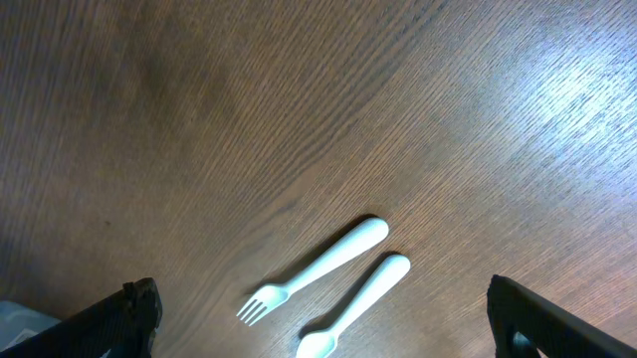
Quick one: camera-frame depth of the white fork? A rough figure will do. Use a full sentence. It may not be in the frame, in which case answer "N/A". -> In camera coordinates, the white fork has a depth of 0.26 m.
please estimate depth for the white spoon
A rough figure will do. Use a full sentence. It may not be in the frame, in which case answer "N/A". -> Measured from the camera, the white spoon is 0.28 m away.
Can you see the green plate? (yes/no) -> no
